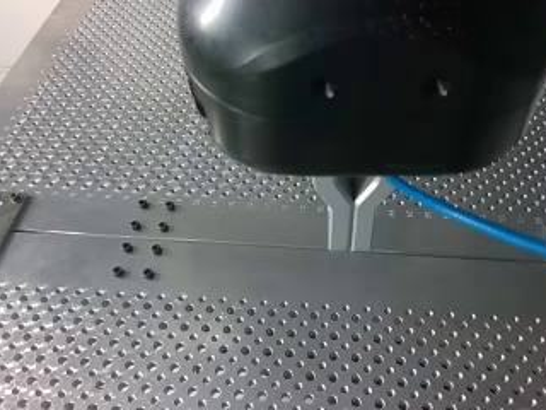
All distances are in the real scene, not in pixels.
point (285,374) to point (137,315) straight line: 155 millimeters.
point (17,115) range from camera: 701 millimeters.
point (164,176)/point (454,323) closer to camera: Point (454,323).
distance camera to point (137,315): 501 millimeters.
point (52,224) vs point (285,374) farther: Point (52,224).
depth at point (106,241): 558 millimeters.
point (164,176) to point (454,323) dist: 360 millimeters.
